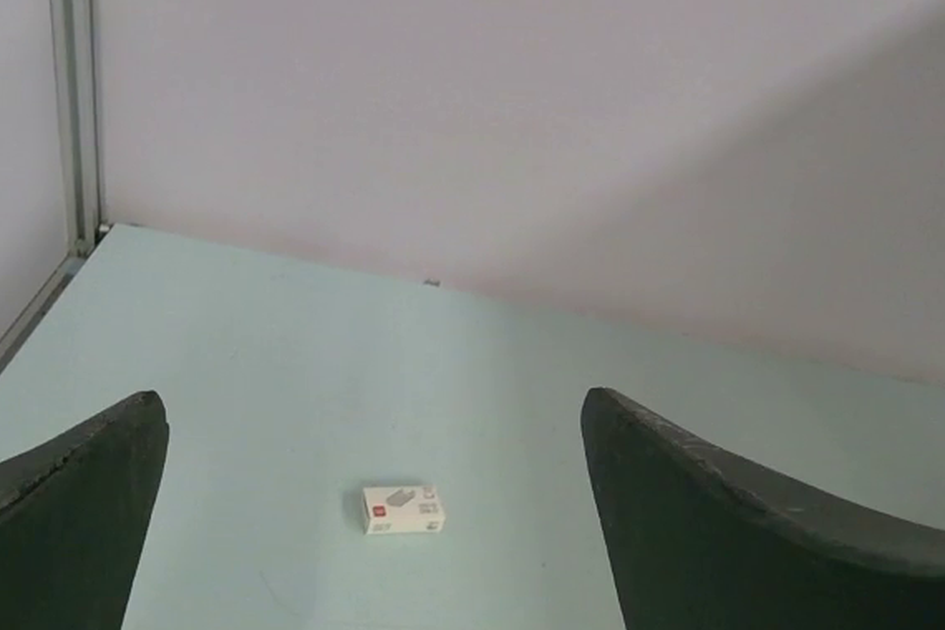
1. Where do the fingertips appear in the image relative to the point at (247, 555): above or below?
The fingertips appear above the point at (247, 555) in the image.
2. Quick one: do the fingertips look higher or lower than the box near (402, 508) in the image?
The fingertips are higher in the image.
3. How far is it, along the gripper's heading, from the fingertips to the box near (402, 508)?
Roughly 13.5 cm.
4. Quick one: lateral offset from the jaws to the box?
Around 1.5 cm right.
